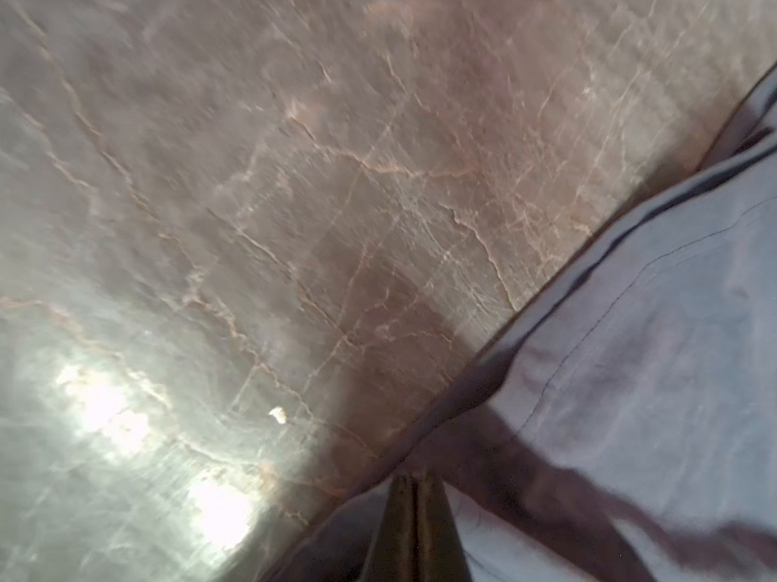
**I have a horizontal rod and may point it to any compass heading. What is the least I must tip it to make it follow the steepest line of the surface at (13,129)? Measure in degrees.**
0°.

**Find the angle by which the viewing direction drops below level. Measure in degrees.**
76°.

